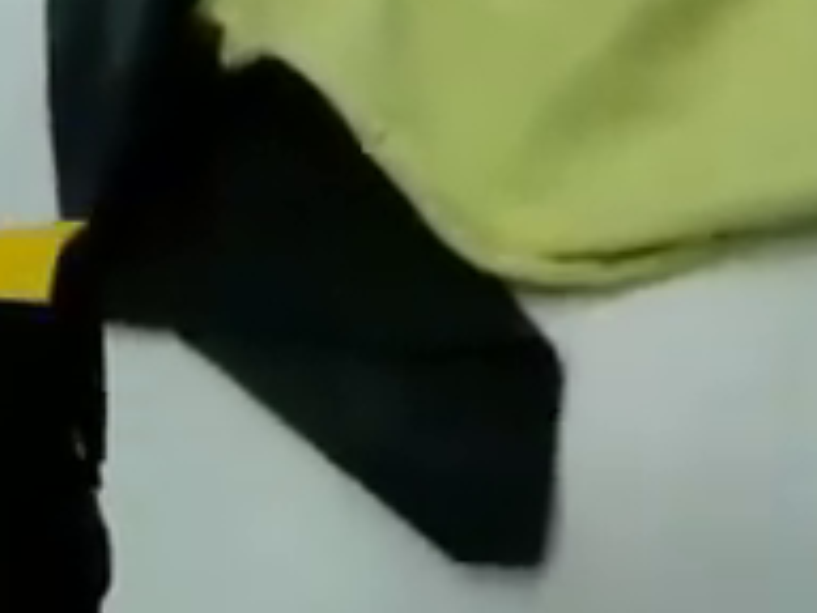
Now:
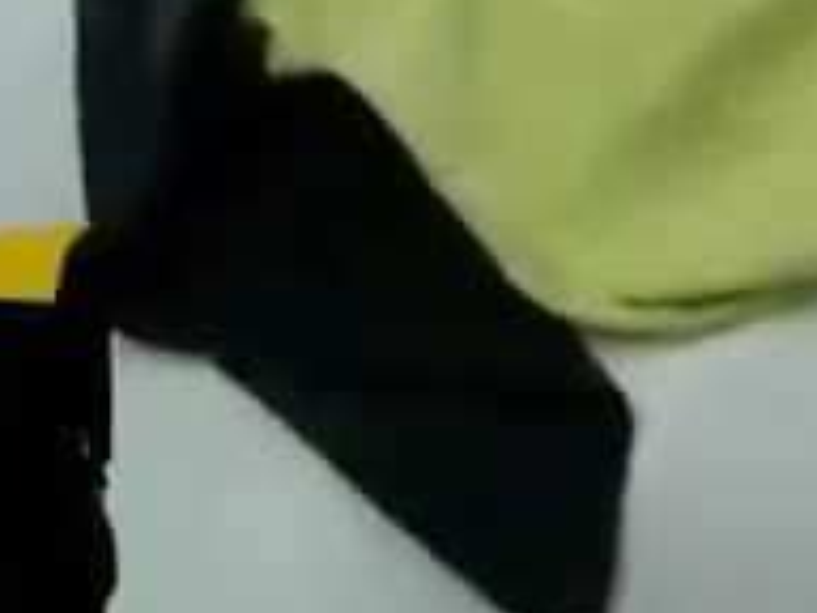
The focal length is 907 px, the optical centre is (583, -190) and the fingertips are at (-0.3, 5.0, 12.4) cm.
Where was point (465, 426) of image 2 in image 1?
[406, 379]
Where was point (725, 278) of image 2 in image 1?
[646, 233]
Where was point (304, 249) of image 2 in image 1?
[255, 223]
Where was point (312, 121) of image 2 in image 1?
[262, 108]
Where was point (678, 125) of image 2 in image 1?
[599, 97]
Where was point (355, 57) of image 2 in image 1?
[299, 46]
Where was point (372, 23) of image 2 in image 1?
[316, 16]
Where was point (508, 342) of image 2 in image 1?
[444, 303]
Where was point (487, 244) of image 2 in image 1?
[419, 207]
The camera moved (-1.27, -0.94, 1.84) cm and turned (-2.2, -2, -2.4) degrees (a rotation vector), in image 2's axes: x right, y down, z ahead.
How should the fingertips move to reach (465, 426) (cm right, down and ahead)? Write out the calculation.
Match in image 1: (406, 379)
Lens distortion: too large to triangulate
Estimated depth ≈ 14.6 cm
Right of the camera ≈ -2.3 cm
Down from the camera ≈ 12.0 cm
Offset = (right, down, depth) − fingertips = (-2.3, 12.0, 14.6) − (-0.3, 5.0, 12.4) = (-2.0, 7.0, 2.2) cm
Between the fingers? no
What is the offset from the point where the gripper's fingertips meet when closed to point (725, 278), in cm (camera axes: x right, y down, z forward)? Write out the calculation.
Match in image 1: (646, 233)
Lens distortion: too large to triangulate
Estimated depth ≈ 16.0 cm
Right of the camera ≈ 2.8 cm
Down from the camera ≈ 9.2 cm
Offset = (right, down, depth) − fingertips = (2.8, 9.2, 16.0) − (-0.3, 5.0, 12.4) = (3.1, 4.2, 3.6) cm
Between the fingers? no
